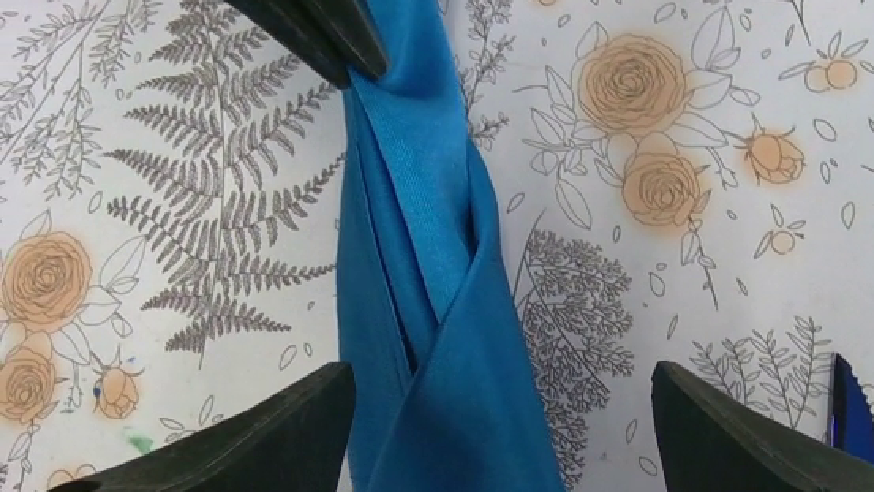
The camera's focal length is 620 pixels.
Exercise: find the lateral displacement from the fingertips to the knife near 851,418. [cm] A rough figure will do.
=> right 11 centimeters
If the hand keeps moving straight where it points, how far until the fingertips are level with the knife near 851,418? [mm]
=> 14 millimeters
